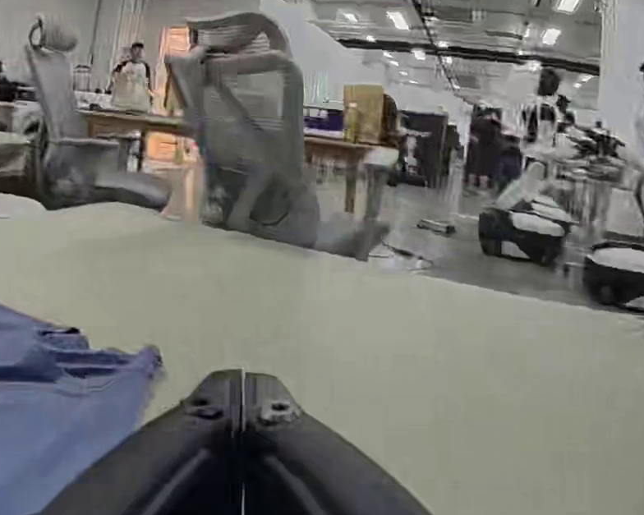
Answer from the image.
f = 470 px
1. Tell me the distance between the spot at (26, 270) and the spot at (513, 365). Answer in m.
~0.795 m.
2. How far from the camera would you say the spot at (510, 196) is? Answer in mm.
~3579 mm.
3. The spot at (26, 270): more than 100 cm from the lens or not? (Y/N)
N.
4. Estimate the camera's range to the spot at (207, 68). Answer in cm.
~102.8 cm.
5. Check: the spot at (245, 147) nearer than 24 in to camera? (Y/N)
N.
